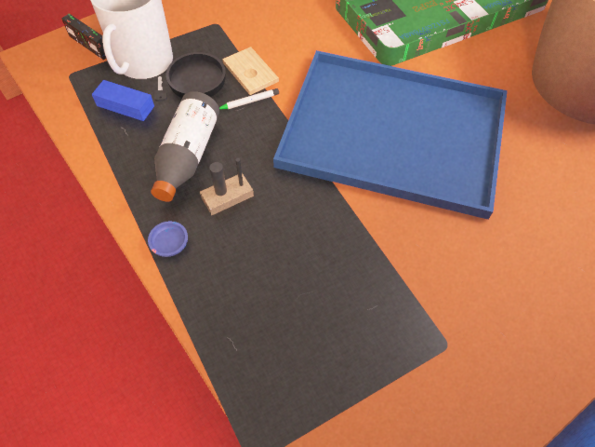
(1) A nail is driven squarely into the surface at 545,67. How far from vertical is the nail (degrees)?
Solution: 80
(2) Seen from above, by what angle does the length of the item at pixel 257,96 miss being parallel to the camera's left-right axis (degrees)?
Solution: 23
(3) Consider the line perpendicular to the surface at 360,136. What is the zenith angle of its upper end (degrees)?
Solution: 0
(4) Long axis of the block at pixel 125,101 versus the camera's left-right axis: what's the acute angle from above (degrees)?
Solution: 22
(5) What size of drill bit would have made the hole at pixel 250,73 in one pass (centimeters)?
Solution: 2.2
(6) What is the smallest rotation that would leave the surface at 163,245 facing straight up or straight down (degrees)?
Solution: 0
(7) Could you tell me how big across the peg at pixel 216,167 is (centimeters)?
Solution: 1.7
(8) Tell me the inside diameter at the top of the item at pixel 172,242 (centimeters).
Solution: 4.5
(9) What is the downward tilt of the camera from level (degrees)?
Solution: 59
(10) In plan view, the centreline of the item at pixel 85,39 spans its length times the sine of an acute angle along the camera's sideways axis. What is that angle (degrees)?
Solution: 52
